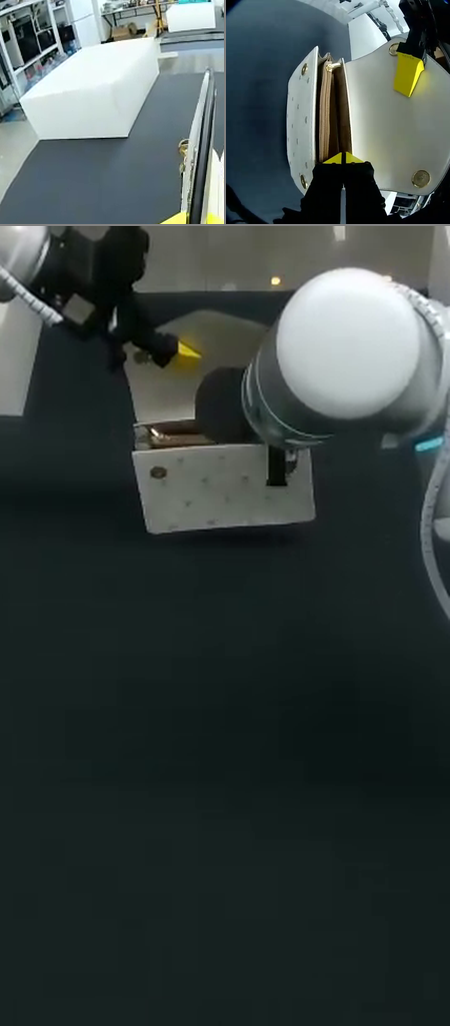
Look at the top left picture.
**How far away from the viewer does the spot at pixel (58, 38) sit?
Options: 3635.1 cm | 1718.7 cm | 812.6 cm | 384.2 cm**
384.2 cm

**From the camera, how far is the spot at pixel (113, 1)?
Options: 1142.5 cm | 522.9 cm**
522.9 cm

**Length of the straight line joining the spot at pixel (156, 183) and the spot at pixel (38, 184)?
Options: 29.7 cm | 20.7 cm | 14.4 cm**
29.7 cm

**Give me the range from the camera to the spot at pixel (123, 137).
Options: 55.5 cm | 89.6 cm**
55.5 cm

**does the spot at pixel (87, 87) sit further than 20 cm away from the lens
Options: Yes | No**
Yes

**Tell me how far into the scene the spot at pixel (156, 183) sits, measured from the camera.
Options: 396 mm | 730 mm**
396 mm

